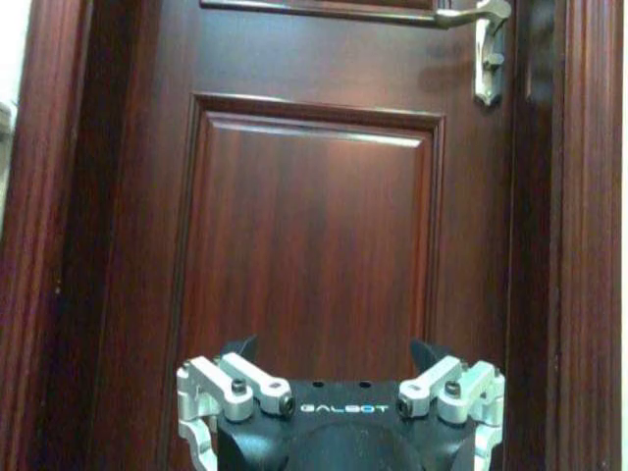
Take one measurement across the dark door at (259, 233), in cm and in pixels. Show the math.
Actual size ≈ 67.6 cm
Edge pixels: (114, 229), (508, 241)
Size in pixels = √((508 − 114)² + (241 − 229)²) = 394 px
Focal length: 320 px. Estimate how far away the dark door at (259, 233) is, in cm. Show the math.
Depth = focal length × actual size / size in pixels = 320 × 67.6 / 394 = 54.9 cm
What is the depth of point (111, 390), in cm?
53.0
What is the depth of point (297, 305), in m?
0.545
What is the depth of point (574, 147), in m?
0.435
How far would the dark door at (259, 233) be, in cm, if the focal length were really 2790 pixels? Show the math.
Depth = focal length × actual size / size in pixels = 2790 × 67.6 / 394 = 478.7 cm
